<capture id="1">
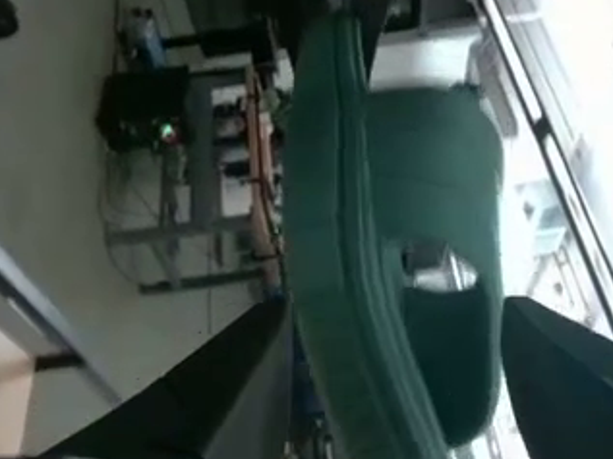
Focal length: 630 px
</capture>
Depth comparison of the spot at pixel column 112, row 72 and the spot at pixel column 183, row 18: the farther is the spot at pixel column 183, row 18.
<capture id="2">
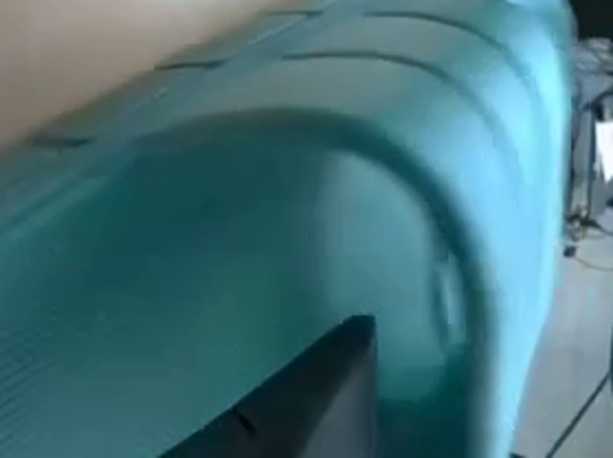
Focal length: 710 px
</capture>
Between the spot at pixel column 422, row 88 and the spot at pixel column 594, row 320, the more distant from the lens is the spot at pixel column 594, row 320.
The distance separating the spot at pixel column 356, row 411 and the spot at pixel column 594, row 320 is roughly 11.9 feet.
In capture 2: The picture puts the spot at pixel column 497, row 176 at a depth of 0.4 feet.
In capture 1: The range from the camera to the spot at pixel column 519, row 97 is 11.5 feet.
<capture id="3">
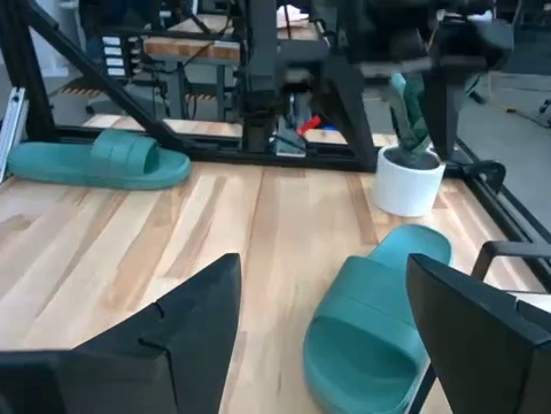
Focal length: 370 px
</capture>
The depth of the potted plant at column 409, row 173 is 1.6 feet.
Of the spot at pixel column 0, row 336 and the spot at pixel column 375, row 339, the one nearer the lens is the spot at pixel column 375, row 339.
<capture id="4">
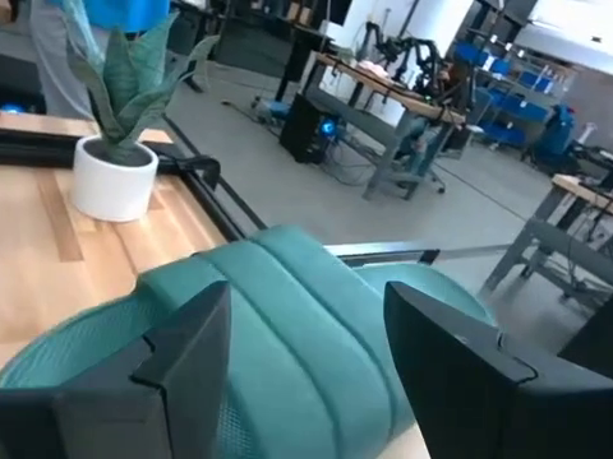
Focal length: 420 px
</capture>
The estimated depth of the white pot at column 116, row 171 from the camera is 1.5 feet.
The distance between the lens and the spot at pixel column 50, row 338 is 0.4 feet.
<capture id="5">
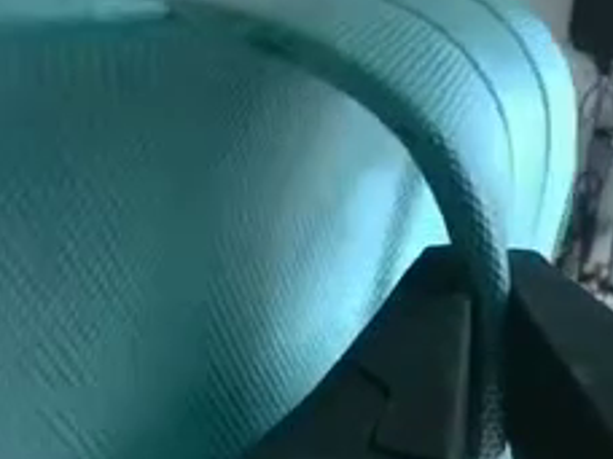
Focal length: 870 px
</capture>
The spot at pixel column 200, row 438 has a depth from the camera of 0.4 feet.
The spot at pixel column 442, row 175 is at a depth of 0.3 feet.
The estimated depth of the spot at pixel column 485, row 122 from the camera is 0.3 feet.
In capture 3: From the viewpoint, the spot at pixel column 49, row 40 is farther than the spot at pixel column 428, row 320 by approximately 1.5 feet.
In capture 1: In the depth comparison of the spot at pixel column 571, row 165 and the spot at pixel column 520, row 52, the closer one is the spot at pixel column 571, row 165.
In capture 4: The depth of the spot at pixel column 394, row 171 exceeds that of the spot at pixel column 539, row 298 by 2.1 feet.
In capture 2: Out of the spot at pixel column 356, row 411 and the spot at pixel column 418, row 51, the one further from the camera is the spot at pixel column 418, row 51.
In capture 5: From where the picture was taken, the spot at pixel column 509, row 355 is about 0.3 feet away.
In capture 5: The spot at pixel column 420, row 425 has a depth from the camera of 0.2 feet.
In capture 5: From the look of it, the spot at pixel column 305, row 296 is 0.4 feet from the camera.
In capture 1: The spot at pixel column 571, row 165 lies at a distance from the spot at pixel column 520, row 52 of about 2.9 feet.
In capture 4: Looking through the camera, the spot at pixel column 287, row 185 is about 10.3 feet away.
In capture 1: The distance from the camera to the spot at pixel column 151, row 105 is 11.7 feet.
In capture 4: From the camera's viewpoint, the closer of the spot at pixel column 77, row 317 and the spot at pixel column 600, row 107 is the spot at pixel column 77, row 317.
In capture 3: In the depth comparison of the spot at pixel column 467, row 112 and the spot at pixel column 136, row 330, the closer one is the spot at pixel column 136, row 330.
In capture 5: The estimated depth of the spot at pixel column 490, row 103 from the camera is 0.3 feet.
